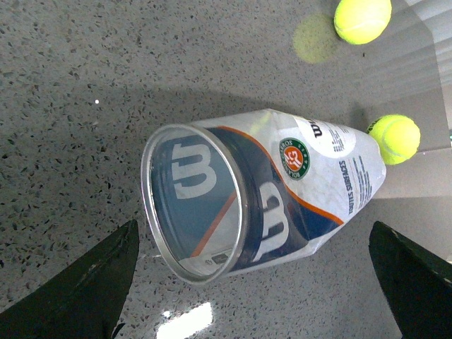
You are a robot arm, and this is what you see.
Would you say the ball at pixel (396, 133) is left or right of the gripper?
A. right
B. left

A.

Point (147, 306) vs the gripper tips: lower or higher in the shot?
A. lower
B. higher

A.

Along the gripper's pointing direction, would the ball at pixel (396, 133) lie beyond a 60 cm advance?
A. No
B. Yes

A.

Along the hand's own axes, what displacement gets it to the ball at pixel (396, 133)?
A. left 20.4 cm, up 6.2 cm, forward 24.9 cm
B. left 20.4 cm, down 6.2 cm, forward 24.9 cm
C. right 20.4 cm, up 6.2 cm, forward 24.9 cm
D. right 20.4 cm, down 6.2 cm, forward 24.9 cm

D.

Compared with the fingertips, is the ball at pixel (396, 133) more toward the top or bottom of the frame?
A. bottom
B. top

B.

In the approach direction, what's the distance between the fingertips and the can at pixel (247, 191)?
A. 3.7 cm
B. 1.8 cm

B.

